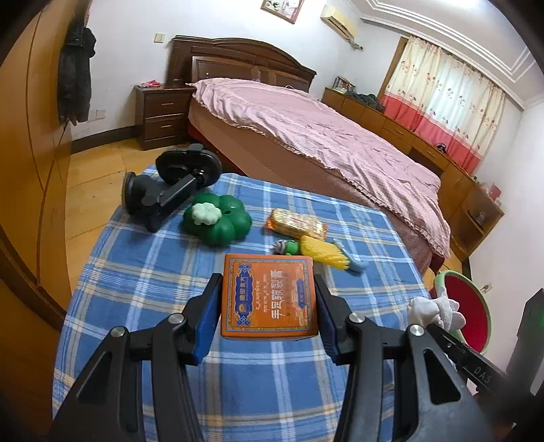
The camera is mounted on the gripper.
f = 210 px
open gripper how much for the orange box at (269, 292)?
4.7 centimeters
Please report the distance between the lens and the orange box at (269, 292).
10.1 centimeters
